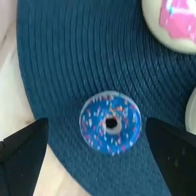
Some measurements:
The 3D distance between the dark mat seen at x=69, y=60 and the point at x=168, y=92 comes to 8.8 cm.
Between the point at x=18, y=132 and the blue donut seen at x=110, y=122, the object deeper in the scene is the blue donut seen at x=110, y=122.
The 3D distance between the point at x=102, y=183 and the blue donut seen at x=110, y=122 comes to 6.2 cm.
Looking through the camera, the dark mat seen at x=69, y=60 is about 14.9 cm away.
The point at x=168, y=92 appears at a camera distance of 15.6 cm.
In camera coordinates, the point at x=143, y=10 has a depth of 13.8 cm.
